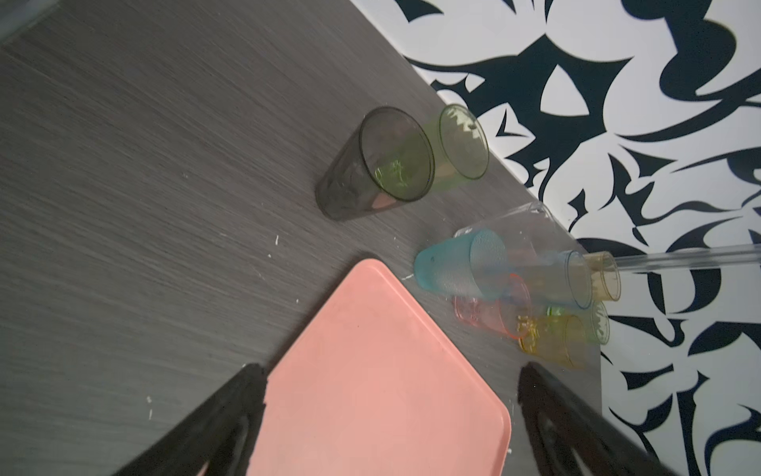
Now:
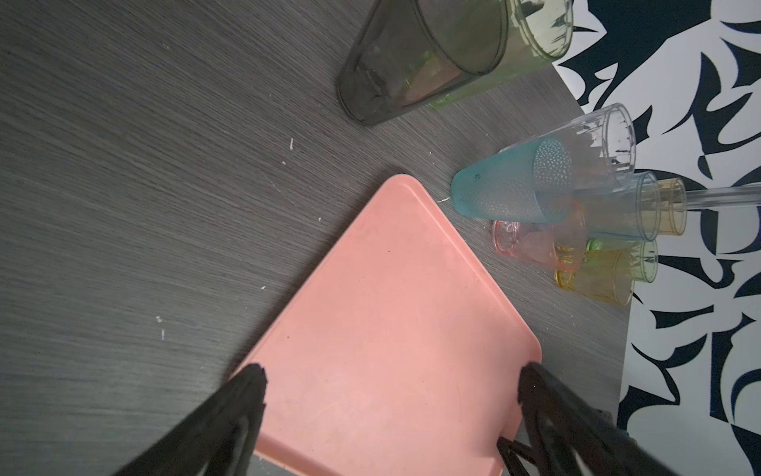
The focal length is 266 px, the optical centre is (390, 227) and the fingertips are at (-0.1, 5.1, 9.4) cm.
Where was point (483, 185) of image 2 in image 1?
[437, 266]
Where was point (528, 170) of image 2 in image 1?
[466, 258]
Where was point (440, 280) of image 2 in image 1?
[406, 350]
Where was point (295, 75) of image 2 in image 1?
[283, 187]
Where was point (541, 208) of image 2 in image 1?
[479, 287]
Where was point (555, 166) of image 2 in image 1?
[490, 252]
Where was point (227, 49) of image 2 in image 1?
[231, 173]
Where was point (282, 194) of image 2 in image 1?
[266, 282]
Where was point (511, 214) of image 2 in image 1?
[460, 291]
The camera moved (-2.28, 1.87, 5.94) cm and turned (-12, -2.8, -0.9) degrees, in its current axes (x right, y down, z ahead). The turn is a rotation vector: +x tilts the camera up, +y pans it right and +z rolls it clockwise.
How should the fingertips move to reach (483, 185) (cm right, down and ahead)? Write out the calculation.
Same point in image 1: (437, 266)
Lens distortion: small
Without the rotation = (437, 266) rotated by (12, 2.8, 0.9) degrees = (450, 211)
Parallax in x = 450 - 483 = -33 px
Pixels from centre = 450 - 390 = 60 px
Depth = (focal length * move right - pixels from centre * move ahead) / parallax = (266 * (-2.28) - 60 * 5.94) / (-33) = (-606.48 - 356.4) / (-33) = -962.88 / (-33) = 29.2 cm
Right of the camera ≈ 10.2 cm
Down from the camera ≈ -4.4 cm
From the fingertips = (right, down, depth) - fingertips = (10.2, -4.4, 29.2) - (-0.1, 5.1, 9.4) = (10.3, -9.5, 19.8) cm
Is that point where the fingertips would close? no
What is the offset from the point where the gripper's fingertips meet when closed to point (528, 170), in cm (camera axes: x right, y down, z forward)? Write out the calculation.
Same point in image 1: (466, 258)
Lens distortion: small
Without the rotation = (466, 258) rotated by (12, 2.8, 0.9) degrees = (480, 203)
Parallax in x = 480 - 528 = -48 px
Pixels from centre = 480 - 390 = 90 px
Depth = (focal length * move right - pixels from centre * move ahead) / parallax = (266 * (-2.28) - 90 * 5.94) / (-48) = (-606.48 - 534.6) / (-48) = -1141.08 / (-48) = 23.8 cm
Right of the camera ≈ 12.3 cm
Down from the camera ≈ -4.7 cm
From the fingertips = (right, down, depth) - fingertips = (12.3, -4.7, 23.8) - (-0.1, 5.1, 9.4) = (12.4, -9.8, 14.4) cm
Is that point where the fingertips would close? no
